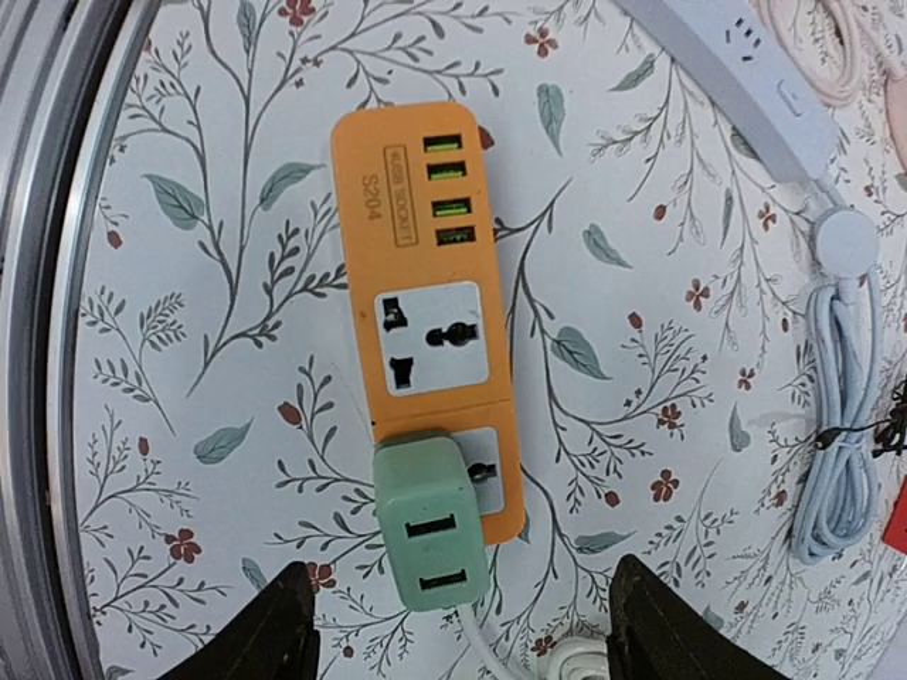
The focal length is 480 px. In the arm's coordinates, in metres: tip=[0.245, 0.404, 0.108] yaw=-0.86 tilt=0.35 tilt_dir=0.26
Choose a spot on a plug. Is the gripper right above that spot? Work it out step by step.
Plug: at (427, 509)
Going straight down, the gripper lands at: (446, 534)
Gap right in the image ≈ -0.004 m
Gap up in the image ≈ 0.007 m
Image right, in the arm's axes = (cos(yaw), sin(yaw)) = (cos(-0.86), sin(-0.86)) = (0.652, -0.758)
Image up, in the arm's axes = (-sin(yaw), cos(yaw)) = (0.758, 0.652)
Move = gap right · image right + gap up · image up = -0.004 · (0.652, -0.758) + 0.007 · (0.758, 0.652) = (0.003, 0.008) m
New position = tip + move = (0.245, 0.404) + (0.003, 0.008) = (0.248, 0.412) m
Distance to move = √(0.003² + 0.008²) = 0.009 m
Lined up (within 0.02 m)? 0.009 < 0.02, so yes
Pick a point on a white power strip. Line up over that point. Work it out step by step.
White power strip: at (716, 38)
Going straight down, the gripper lands at: (446, 534)
Gap right in the image ≈ 0.130 m
Gap up in the image ≈ 0.171 m
Image right, in the arm's axes = (cos(yaw), sin(yaw)) = (cos(-0.86), sin(-0.86)) = (0.652, -0.758)
Image up, in the arm's axes = (-sin(yaw), cos(yaw)) = (0.758, 0.652)
Move = gap right · image right + gap up · image up = 0.130 · (0.652, -0.758) + 0.171 · (0.758, 0.652) = (0.214, 0.013) m
New position = tip + move = (0.245, 0.404) + (0.214, 0.013) = (0.459, 0.417) m
Distance to move = √(0.214² + 0.013²) = 0.214 m
Lined up before moving (within 0.02 m)? 0.214 ≥ 0.02, so no
